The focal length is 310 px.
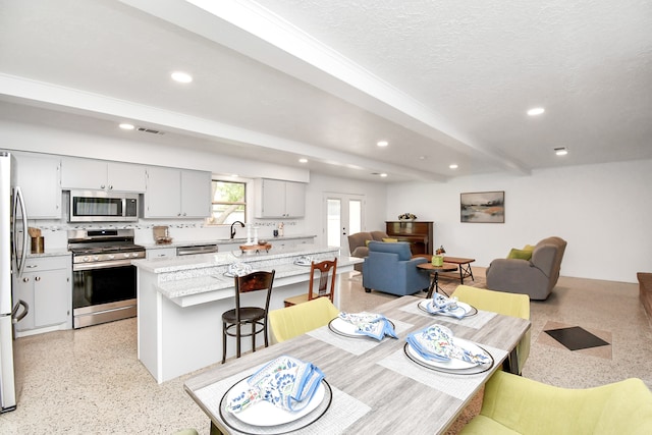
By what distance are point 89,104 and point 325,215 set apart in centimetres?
561

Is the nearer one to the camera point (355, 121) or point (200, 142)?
point (355, 121)

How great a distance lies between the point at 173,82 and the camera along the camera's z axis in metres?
2.55

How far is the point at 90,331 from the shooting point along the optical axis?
12.1ft

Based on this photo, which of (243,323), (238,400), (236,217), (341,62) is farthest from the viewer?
(236,217)

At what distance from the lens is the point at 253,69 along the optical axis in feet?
7.79

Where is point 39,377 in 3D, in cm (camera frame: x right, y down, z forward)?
(-240, 134, 264)

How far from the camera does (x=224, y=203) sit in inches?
235

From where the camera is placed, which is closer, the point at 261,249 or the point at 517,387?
the point at 517,387

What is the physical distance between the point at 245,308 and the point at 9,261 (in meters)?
1.66

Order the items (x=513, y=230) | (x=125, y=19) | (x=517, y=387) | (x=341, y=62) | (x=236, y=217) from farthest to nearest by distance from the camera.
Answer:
(x=513, y=230), (x=236, y=217), (x=341, y=62), (x=125, y=19), (x=517, y=387)

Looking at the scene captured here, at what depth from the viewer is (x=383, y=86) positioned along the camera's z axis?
2.58 m

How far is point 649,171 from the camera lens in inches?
235

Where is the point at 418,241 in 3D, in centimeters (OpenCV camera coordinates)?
(253, 67, 864)

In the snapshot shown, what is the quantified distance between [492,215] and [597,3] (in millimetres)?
6843

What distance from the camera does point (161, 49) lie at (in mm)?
2064

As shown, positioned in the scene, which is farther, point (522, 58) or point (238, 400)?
point (522, 58)

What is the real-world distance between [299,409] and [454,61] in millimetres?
2338

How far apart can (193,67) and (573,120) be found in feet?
13.2

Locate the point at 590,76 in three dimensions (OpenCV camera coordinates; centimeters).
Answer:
(208, -111, 248)

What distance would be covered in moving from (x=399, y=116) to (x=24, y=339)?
4623 mm

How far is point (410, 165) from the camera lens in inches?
258

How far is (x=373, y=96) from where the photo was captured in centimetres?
247
